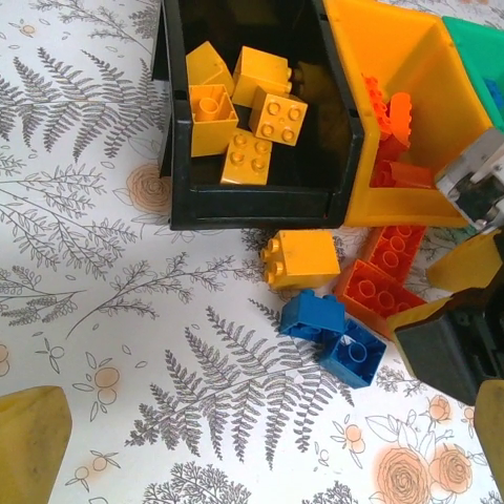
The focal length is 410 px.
In the photo, does the blue lego at (310, 317) need to be moved right or left to come in line with the stationary gripper?

left

Is it the yellow lego at (300, 256) or the yellow brick at (277, 114) that is farther from the gripper's fingertips?

the yellow brick

If the yellow brick at (277, 114) were slid to the blue lego at (310, 317), which way would it move in the image, down or up?

down

Is 3 inches of forward travel enough to carry the fingertips beyond the point where they line up with the blue lego at (310, 317)?

no

